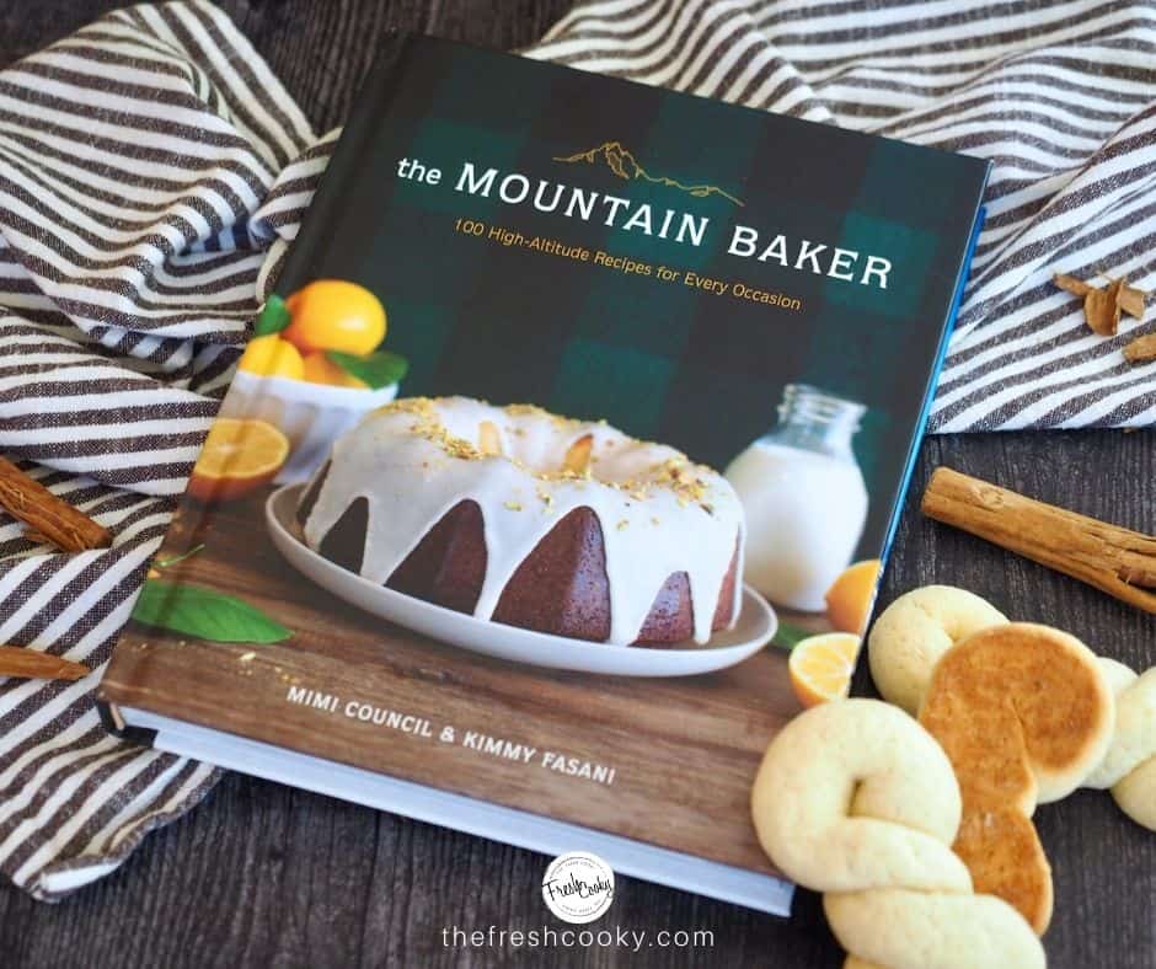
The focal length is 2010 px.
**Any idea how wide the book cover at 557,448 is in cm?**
21.5

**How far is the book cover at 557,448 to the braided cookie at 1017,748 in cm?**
16.6

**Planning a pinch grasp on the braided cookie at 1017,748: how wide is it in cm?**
5.2

